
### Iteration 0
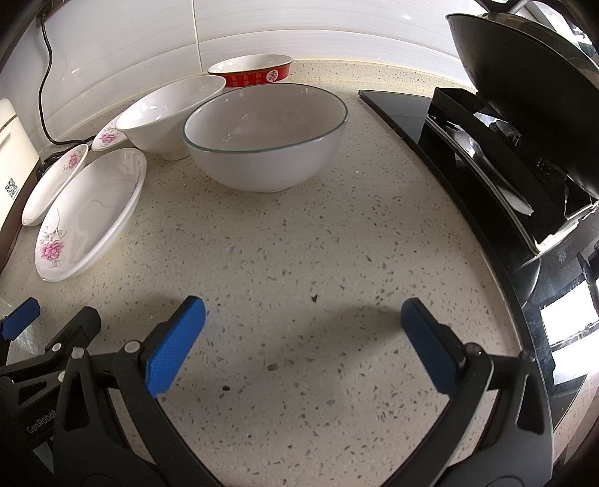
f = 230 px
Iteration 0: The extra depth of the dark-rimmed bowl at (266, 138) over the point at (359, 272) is 6.4 centimetres.

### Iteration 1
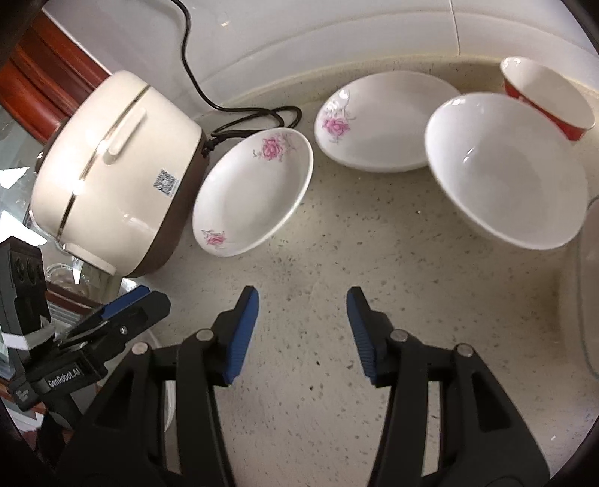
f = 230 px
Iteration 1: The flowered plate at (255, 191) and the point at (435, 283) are 18.9 centimetres apart.

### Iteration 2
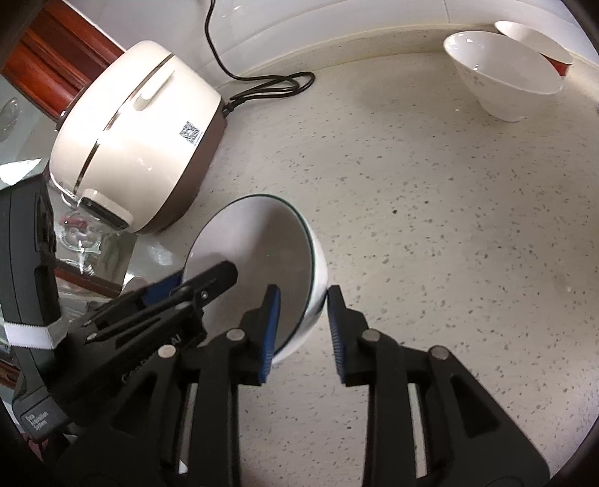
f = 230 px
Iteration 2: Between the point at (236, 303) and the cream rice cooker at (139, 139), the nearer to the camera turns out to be the point at (236, 303).
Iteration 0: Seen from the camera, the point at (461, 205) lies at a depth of 15.3 centimetres.
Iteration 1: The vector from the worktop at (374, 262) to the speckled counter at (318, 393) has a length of 9.9 centimetres.
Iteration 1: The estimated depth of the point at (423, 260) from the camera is 13.6 centimetres.
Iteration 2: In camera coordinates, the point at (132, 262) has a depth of 34.8 centimetres.
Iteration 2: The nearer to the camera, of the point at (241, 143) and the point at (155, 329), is the point at (155, 329).
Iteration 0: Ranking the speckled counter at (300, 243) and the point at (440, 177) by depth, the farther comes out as the point at (440, 177).
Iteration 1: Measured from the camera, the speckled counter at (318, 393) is 13.4 centimetres away.
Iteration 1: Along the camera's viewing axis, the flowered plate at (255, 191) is 23.6 centimetres out.
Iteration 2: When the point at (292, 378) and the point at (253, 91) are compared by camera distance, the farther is the point at (253, 91).
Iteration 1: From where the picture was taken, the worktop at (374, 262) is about 15.2 centimetres away.
